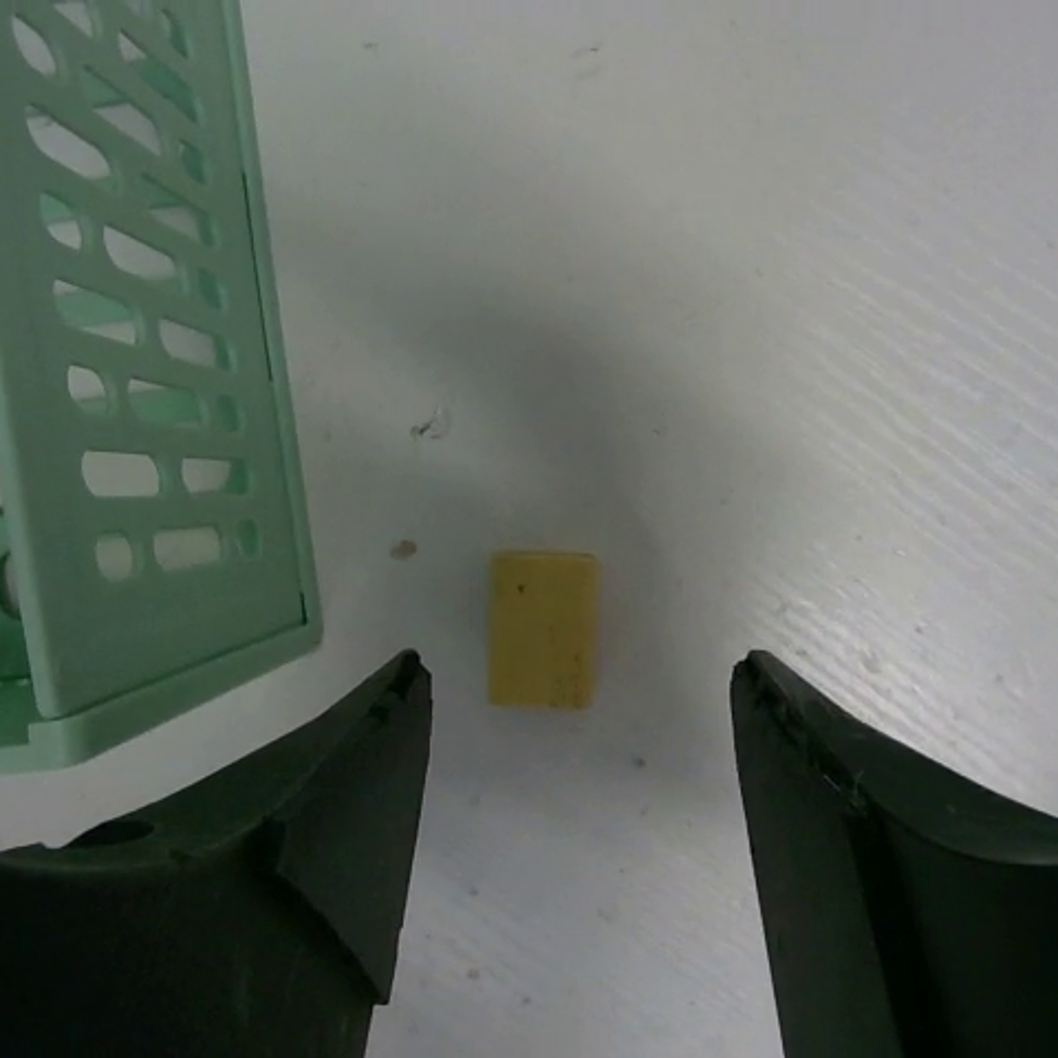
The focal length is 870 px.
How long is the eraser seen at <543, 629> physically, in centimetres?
3.3 centimetres
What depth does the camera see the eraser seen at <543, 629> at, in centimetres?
18.7 centimetres
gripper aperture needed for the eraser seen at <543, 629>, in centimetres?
2.3 centimetres
